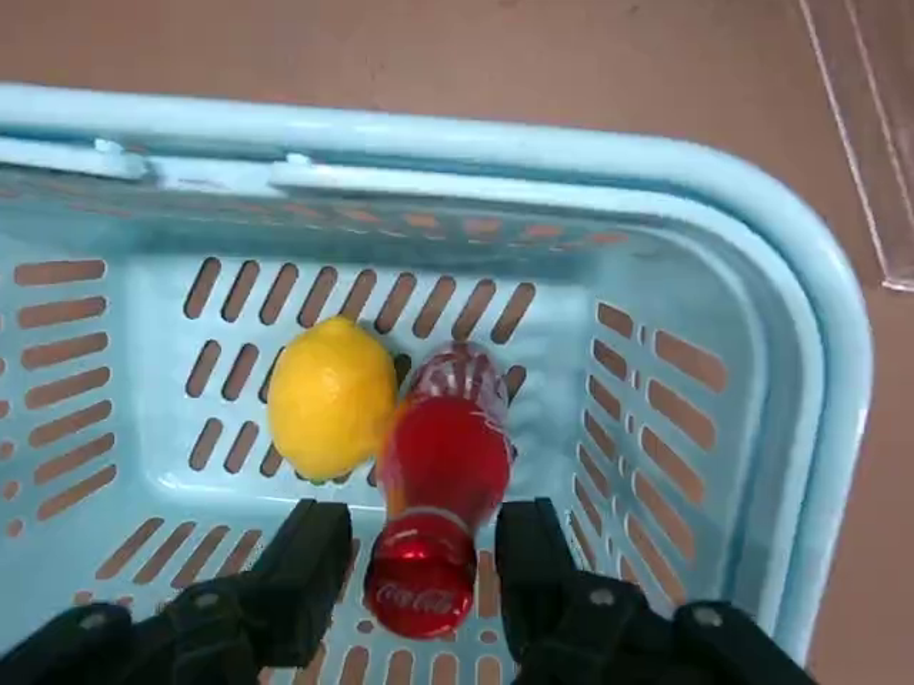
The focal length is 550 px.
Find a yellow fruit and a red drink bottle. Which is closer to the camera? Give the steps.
Yellow fruit: pixel (332, 398), depth ≈ 25.9 cm
Red drink bottle: pixel (420, 591), depth ≈ 13.2 cm
Compare the depths: 13.2 < 25.9
Answer: red drink bottle
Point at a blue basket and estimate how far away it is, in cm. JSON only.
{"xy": [667, 307], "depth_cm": 19.4}
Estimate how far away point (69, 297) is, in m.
0.267
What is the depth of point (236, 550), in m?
0.299
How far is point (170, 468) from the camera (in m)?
0.331
